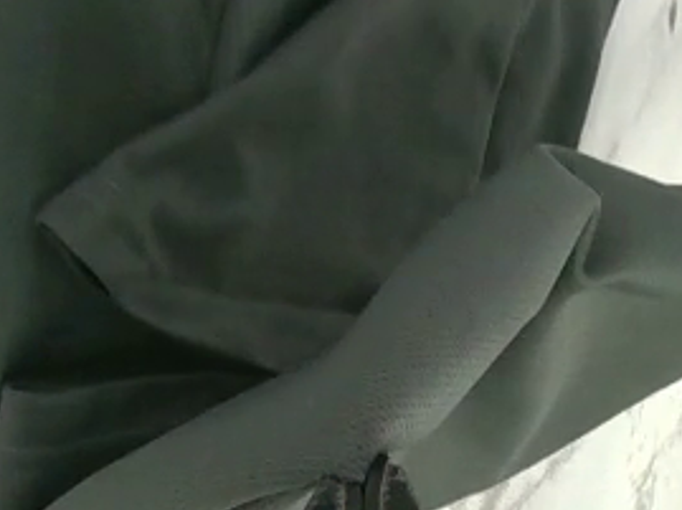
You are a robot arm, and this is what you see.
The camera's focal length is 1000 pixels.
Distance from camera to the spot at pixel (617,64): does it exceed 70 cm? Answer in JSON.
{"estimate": false}
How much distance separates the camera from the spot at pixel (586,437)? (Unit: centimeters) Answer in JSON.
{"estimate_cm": 46.7}
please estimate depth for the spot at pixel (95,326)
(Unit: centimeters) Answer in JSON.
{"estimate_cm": 25.4}
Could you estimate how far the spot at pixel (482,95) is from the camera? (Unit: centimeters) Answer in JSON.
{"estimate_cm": 31.6}
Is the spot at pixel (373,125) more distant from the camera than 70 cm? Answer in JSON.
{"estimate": false}
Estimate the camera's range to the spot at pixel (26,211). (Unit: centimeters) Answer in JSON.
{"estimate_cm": 23.4}
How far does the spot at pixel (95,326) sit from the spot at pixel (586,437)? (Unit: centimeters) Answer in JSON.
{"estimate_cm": 28.8}
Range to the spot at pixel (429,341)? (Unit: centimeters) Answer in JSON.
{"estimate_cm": 15.2}
